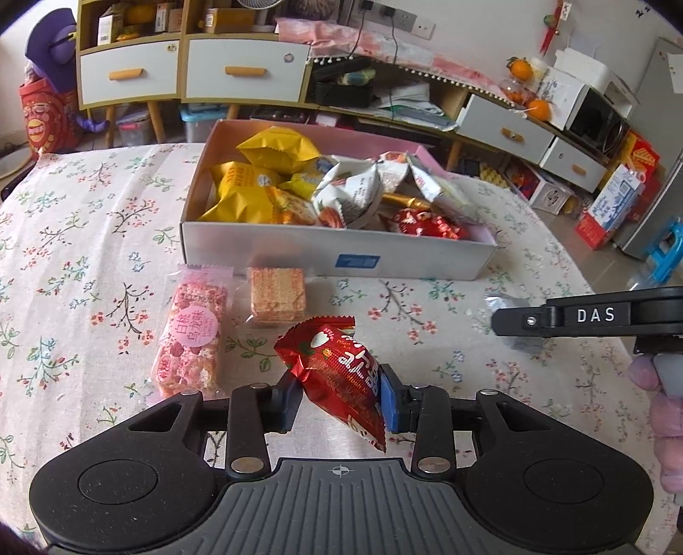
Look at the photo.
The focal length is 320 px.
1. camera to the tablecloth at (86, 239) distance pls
The depth is 21.3 centimetres.
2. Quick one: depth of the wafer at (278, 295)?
Maybe 20.0 centimetres.
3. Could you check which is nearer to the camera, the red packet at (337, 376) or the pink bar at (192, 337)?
Looks like the red packet.
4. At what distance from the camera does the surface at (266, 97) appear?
The camera is 83.1 centimetres from the surface at (266, 97).
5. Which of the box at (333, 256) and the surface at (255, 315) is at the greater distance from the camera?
I'd go with the box at (333, 256).
